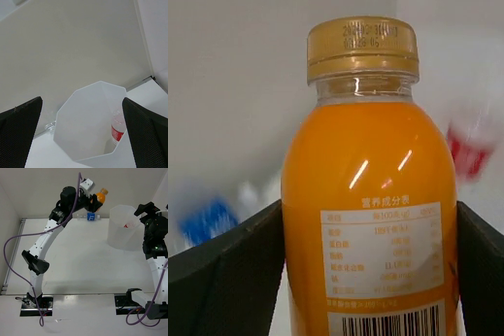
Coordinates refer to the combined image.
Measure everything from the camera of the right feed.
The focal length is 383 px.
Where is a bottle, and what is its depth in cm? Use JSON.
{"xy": [366, 210], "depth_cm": 10.7}
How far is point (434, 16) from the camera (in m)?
0.696
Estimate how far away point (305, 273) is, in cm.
11.4
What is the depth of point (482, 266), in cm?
10.1
